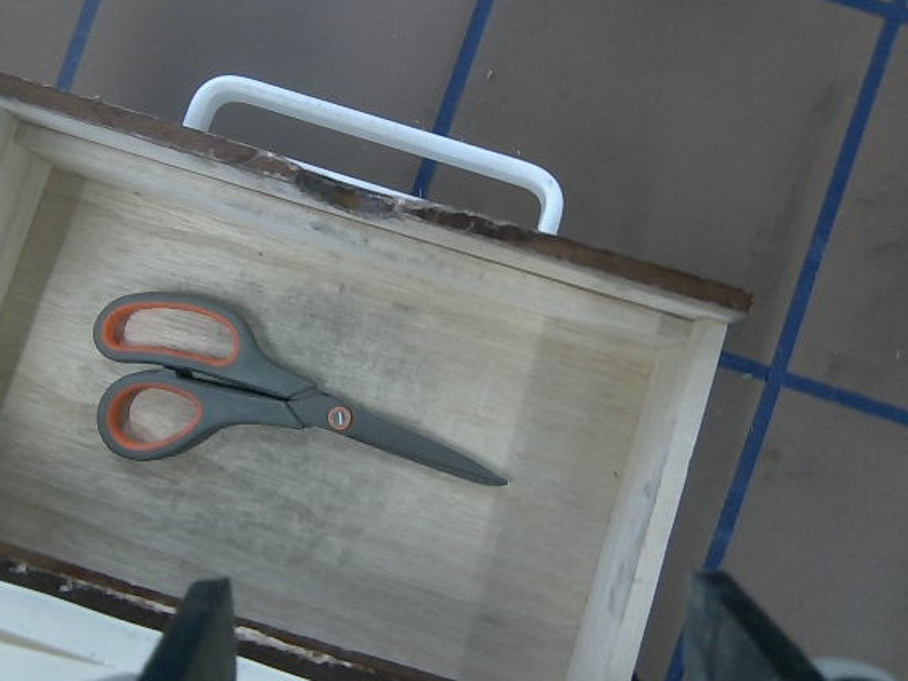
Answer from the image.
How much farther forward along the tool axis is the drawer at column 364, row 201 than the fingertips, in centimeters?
15.5
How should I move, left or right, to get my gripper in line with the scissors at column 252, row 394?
left
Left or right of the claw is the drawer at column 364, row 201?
left
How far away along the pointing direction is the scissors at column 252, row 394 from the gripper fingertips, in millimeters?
176
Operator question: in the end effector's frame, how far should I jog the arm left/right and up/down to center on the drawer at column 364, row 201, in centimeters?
left: 2.8 and up: 9.3
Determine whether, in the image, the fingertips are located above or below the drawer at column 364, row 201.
below
